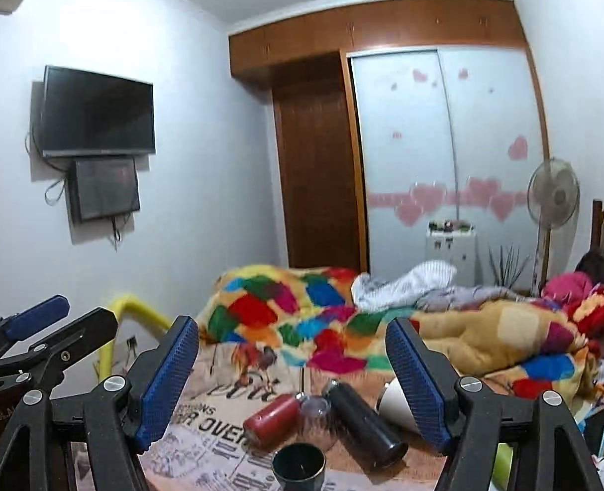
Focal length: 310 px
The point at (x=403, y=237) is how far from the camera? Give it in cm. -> ~227.3 centimetres
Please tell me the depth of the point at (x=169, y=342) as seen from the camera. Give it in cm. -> ~9.1 centimetres
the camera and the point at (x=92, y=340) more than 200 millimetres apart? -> Nope
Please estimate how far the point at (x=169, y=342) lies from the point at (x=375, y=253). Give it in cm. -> ~236.8 centimetres
